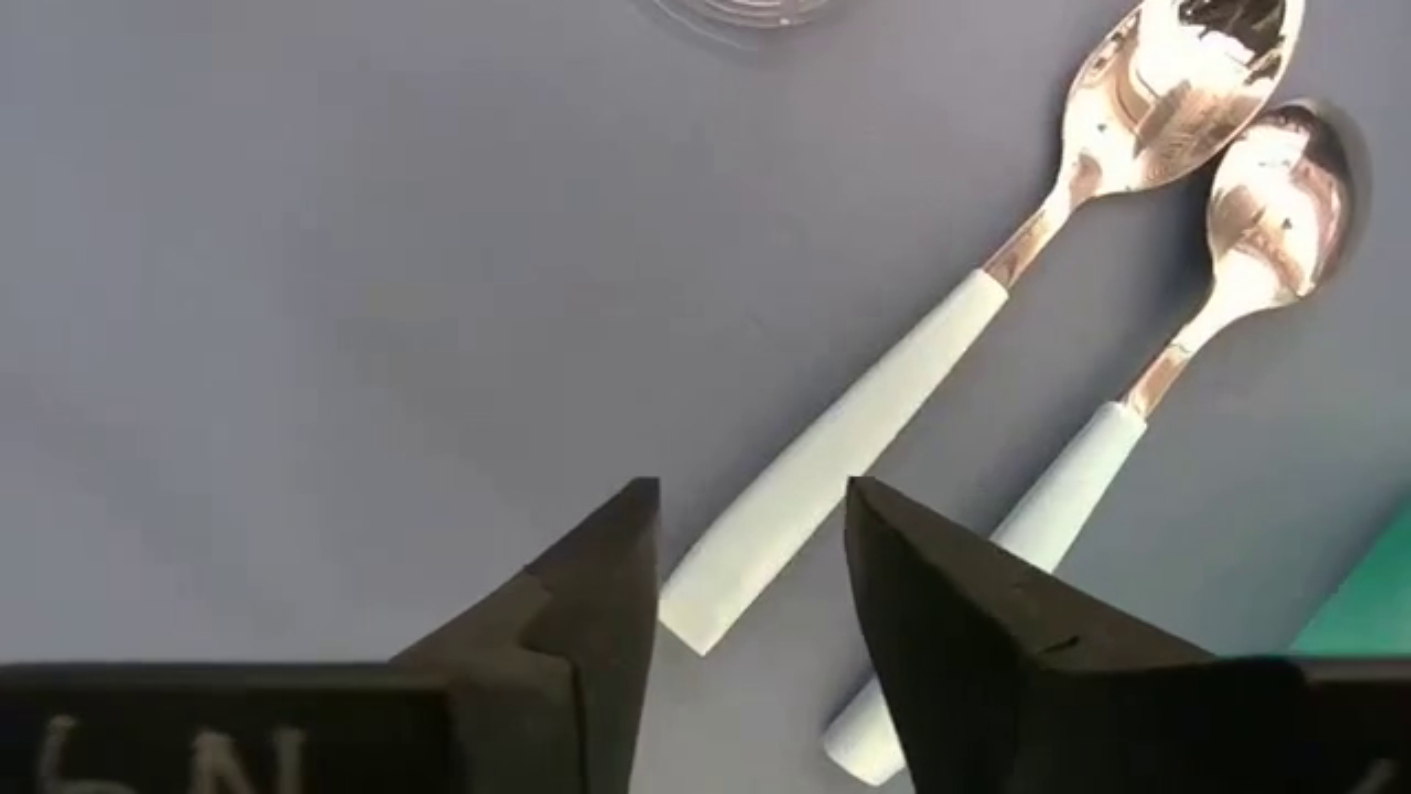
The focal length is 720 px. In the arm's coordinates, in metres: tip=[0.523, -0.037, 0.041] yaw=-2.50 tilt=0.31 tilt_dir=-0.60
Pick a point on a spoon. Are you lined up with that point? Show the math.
Spoon: pixel (1182, 69)
Spot straight below the gripper: (771, 480)
Gap right in the picture: about 0.073 m
Gap up in the picture: about 0.076 m
Picture right, in the arm's axes = (cos(yaw), sin(yaw)) = (cos(-2.50), sin(-2.50)) = (-0.801, -0.598)
Picture up, in the arm's axes = (-sin(yaw), cos(yaw)) = (0.598, -0.801)
Move = gap right * picture right + gap up * picture up = 0.073 * (-0.801, -0.598) + 0.076 * (0.598, -0.801) = (-0.013, -0.105) m
Goal = tip + move = (0.523, -0.037) + (-0.013, -0.105) = (0.510, -0.142) m
Distance to move = sqrt((-0.013)^2 + (-0.105)^2) = 0.106 m
Lined up (within 0.02 m)? 0.106 >= 0.02, so no
